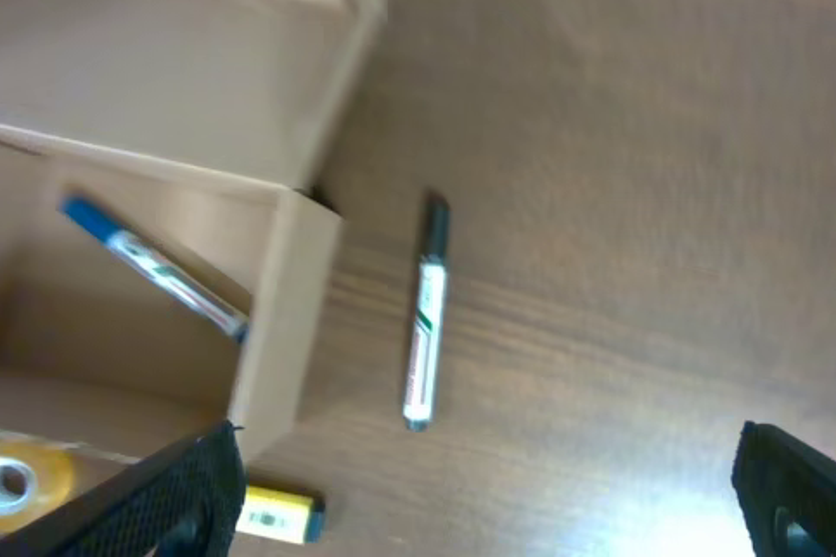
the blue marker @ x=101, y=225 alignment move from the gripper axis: 9.3 inches to the left, then 2.3 inches down
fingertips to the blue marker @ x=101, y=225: 13.3 inches
